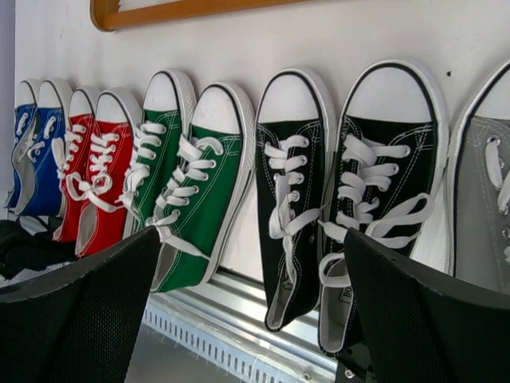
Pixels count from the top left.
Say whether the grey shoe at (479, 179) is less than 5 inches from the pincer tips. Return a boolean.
false
